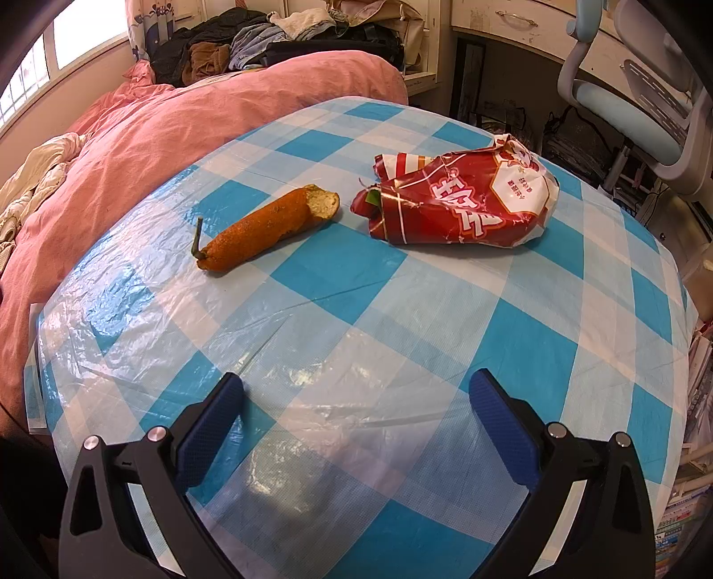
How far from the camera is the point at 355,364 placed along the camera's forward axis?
115 millimetres

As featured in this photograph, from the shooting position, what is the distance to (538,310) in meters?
0.125

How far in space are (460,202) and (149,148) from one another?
331 mm

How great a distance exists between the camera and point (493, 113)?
0.880 m

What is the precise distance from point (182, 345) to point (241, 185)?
13.6cm

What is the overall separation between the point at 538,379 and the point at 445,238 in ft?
0.284

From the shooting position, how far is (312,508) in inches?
3.19

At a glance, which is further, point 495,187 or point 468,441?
point 495,187

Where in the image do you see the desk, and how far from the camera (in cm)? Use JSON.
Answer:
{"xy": [446, 356], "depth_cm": 11.5}

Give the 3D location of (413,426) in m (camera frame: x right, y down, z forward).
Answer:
(0.023, 0.051, 0.099)

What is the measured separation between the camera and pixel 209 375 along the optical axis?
0.366 ft

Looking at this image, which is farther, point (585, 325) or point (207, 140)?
point (207, 140)

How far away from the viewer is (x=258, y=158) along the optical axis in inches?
8.55

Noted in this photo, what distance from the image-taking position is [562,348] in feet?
0.367

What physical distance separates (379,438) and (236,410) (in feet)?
0.192

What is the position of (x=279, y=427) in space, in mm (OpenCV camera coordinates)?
(-31, 52, 100)

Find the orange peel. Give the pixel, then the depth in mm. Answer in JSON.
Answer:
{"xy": [268, 227], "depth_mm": 145}

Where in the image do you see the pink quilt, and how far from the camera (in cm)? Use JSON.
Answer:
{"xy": [178, 125], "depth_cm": 23.3}

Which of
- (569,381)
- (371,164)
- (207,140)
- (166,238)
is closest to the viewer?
(569,381)

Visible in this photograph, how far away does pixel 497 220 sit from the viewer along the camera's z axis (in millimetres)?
130

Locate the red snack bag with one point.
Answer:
(459,205)
